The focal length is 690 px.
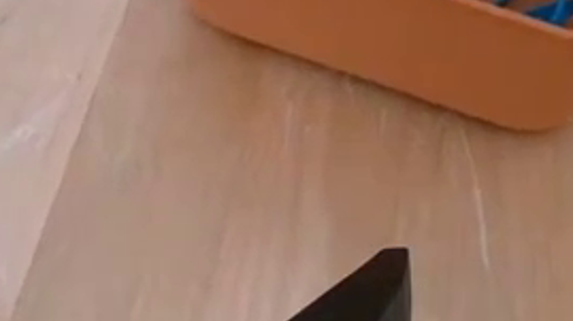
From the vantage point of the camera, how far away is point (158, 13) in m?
0.238

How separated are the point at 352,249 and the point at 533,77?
0.069m

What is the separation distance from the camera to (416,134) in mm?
209

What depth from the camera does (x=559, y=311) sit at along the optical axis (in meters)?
0.178

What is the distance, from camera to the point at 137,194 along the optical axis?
20.5cm

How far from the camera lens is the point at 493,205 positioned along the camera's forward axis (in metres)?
0.196

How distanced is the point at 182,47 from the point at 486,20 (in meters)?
0.103

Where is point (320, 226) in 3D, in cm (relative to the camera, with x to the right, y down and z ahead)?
(1.0, 1.9, 19.6)

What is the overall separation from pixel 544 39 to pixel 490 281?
0.068 metres

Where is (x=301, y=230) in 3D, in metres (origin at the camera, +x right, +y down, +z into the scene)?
(0.005, 0.020, 0.196)

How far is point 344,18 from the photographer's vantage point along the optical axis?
7.41 inches

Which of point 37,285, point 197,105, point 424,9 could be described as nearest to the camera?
point 424,9

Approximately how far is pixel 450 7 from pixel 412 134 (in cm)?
5.4

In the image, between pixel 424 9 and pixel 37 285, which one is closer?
pixel 424 9

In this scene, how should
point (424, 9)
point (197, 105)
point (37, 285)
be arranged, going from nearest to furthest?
point (424, 9)
point (37, 285)
point (197, 105)

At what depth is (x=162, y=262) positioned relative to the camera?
0.636ft

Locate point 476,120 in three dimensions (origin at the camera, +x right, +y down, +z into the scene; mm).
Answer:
(60, -13, 211)

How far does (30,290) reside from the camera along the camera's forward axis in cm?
19.3

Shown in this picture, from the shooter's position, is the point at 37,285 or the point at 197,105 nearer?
the point at 37,285

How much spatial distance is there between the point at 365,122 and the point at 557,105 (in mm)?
58

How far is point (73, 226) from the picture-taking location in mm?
201
